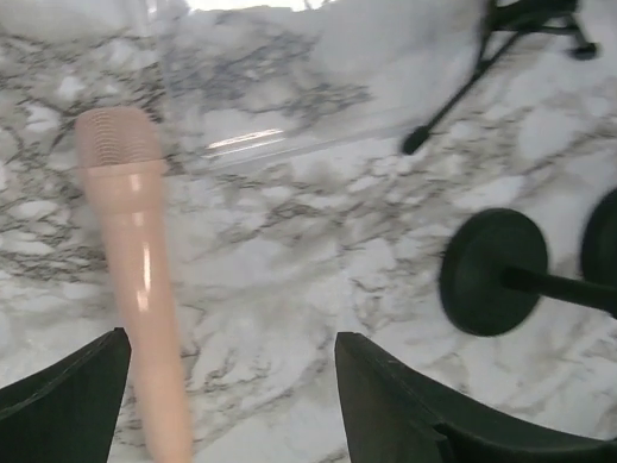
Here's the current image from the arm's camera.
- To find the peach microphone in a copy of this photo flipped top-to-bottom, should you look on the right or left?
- left
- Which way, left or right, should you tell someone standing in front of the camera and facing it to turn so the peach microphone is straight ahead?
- right
